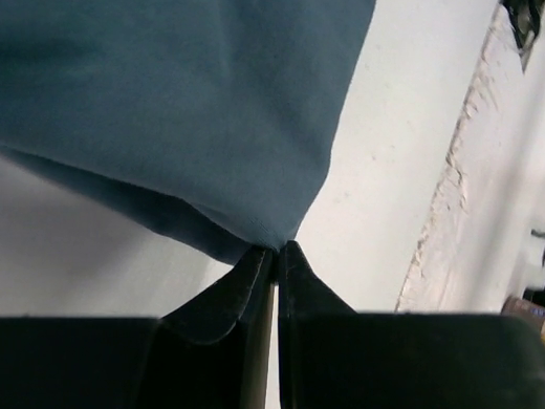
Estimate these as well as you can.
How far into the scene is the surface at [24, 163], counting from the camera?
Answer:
Close to 5.3 inches.
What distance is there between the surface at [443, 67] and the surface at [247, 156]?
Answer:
Straight line: 9.3 inches.
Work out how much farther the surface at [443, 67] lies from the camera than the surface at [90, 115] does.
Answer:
Something like 7.7 inches.
